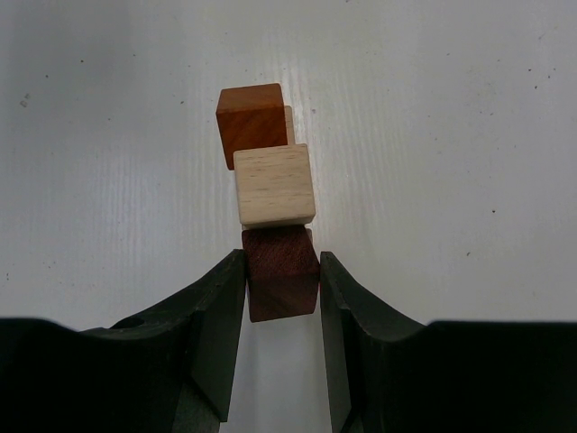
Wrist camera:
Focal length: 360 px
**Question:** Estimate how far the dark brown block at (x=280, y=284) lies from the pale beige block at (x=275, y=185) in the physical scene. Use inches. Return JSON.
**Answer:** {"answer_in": 1.6}

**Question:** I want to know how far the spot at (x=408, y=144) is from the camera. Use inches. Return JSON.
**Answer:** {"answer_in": 8.5}

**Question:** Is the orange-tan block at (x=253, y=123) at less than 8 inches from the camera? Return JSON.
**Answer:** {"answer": true}

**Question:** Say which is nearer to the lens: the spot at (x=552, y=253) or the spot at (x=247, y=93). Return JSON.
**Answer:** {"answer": "spot at (x=247, y=93)"}

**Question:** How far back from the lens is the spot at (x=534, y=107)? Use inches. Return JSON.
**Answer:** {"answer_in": 8.7}

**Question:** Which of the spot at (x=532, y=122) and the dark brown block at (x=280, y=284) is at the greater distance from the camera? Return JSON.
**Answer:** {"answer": "spot at (x=532, y=122)"}

